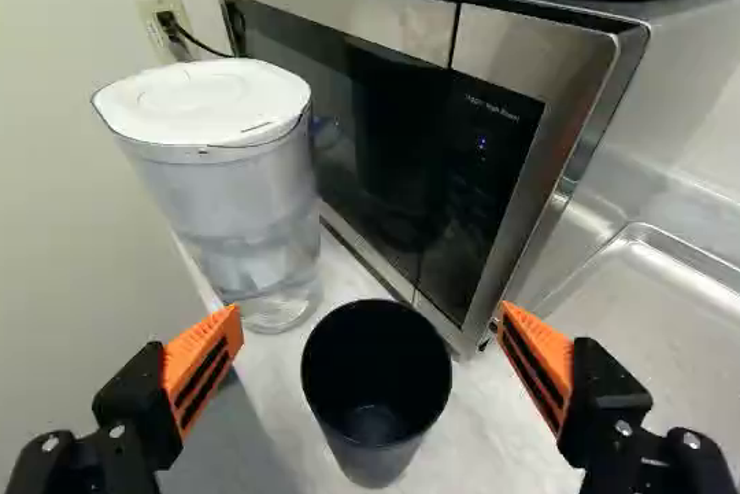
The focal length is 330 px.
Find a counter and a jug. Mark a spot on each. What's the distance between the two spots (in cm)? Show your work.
Counter: pixel (499, 463), depth ~ 29.0 cm
Jug: pixel (239, 198), depth ~ 23.2 cm
Difference across the image ~ 31.2 cm
Depth difference = 29.0 - 23.2 = 5.8 cm
Total distance = sqrt(difference across the image**2 + depth difference**2) = sqrt(31.2**2 + 5.8**2) = 31.7 cm
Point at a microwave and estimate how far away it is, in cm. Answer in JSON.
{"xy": [465, 147], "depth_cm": 21.5}
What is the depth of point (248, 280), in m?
0.323
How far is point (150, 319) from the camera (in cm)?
82.6
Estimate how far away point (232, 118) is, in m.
0.217
